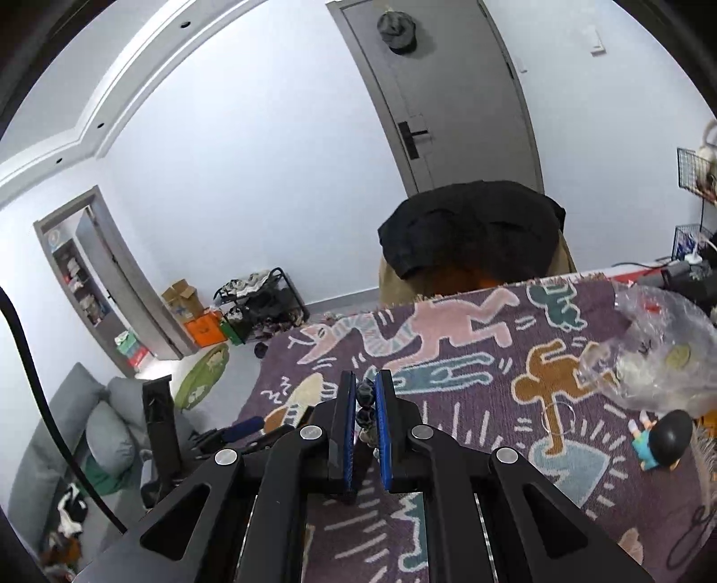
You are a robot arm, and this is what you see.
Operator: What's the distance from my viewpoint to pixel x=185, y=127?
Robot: 1352 mm
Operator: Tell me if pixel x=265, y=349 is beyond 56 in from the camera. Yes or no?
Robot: yes
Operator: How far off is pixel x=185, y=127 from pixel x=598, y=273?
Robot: 2347 mm
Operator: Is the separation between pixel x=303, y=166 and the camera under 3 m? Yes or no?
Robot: yes
